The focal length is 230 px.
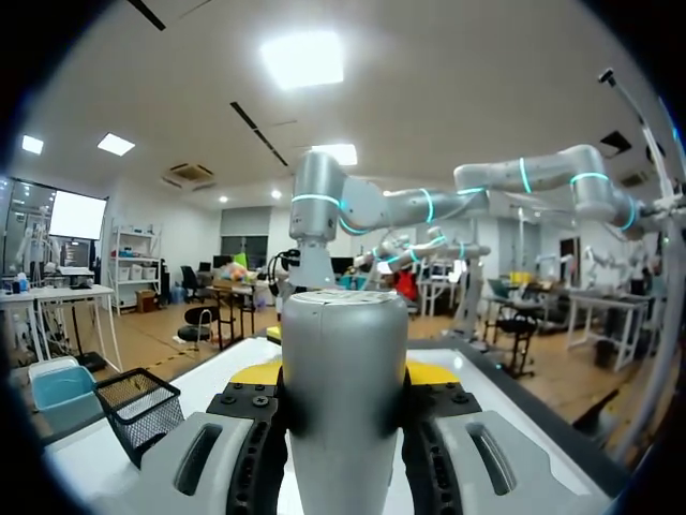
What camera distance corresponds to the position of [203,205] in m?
4.71

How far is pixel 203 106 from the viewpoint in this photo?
63.77 inches

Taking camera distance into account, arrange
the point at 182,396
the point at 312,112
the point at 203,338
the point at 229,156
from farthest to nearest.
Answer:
1. the point at 229,156
2. the point at 312,112
3. the point at 203,338
4. the point at 182,396

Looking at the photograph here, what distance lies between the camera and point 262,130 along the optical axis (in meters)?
2.33

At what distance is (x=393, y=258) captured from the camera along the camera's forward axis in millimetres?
1598

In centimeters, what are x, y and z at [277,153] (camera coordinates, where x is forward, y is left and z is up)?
(297.6, 106.1, 166.4)

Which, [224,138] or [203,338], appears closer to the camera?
[203,338]

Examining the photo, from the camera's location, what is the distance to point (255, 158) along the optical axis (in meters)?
3.04

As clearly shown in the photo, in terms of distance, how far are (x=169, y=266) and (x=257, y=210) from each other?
2.51 meters

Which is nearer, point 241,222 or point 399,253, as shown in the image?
point 399,253

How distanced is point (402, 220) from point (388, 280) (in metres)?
3.94

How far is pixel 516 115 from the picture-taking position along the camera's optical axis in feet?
4.95

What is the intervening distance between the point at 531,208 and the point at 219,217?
7626mm

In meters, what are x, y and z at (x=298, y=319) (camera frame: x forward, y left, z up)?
(0.074, 0.017, -0.018)

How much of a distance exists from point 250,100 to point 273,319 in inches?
138.49

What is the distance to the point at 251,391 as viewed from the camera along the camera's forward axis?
72 mm

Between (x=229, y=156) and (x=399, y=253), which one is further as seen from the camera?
(x=229, y=156)

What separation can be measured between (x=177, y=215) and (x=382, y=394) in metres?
5.67

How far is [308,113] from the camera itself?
6.827 feet

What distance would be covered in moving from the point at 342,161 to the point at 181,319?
11.967ft

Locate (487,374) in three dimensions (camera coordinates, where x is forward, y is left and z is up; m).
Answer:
(0.389, -0.304, -0.240)

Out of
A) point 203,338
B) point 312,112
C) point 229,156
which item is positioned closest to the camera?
point 203,338

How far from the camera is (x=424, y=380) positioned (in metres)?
0.08
